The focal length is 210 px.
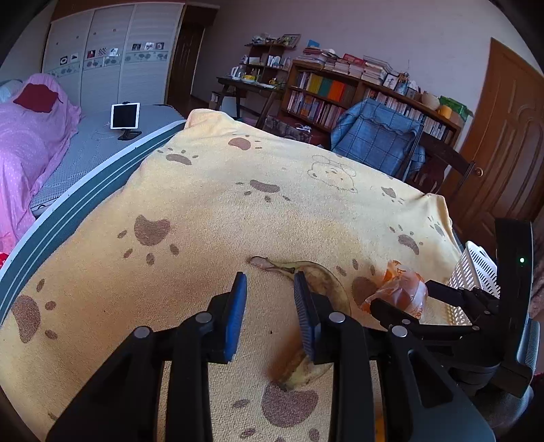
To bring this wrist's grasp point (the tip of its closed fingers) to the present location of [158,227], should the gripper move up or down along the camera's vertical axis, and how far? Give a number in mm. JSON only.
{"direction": "up", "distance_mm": 32}

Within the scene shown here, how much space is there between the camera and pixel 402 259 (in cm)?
24.9

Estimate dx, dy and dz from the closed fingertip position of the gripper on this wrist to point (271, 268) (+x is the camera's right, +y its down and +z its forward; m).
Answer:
(0.001, 0.007, 0.063)

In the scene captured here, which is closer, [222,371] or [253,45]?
[222,371]

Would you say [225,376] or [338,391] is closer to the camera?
[338,391]

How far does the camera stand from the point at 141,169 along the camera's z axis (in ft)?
0.764

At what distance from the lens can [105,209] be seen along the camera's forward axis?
175 mm

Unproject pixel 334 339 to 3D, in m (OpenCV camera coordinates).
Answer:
(0.025, 0.045, 0.070)

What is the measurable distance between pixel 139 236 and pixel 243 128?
1.080 feet

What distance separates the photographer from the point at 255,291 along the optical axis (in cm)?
17.3

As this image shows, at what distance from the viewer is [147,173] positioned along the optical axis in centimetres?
23.2

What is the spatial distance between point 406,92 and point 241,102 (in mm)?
2398

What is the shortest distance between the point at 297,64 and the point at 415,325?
85.39 inches

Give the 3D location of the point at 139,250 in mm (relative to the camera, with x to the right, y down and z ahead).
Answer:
(-123, 25, 168)

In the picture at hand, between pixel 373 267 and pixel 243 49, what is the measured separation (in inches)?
143.52

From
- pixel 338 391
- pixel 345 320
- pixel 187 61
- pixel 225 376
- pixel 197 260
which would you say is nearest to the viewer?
pixel 338 391

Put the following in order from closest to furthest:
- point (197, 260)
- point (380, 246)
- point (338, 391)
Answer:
point (338, 391)
point (197, 260)
point (380, 246)

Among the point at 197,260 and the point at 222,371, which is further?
the point at 197,260

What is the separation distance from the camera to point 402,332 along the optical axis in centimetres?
6.3

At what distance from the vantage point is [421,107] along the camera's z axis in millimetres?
934

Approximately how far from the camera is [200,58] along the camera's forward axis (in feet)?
11.940

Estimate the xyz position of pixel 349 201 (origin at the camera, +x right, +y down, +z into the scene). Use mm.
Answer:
(126, -37, 317)

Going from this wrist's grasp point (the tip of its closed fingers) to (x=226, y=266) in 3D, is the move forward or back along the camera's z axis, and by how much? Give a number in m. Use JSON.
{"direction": "forward", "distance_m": 0.054}

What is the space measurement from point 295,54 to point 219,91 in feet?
5.457

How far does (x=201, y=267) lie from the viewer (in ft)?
0.580

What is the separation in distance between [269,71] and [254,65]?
0.321 m

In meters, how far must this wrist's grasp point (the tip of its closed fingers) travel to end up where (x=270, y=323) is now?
0.051
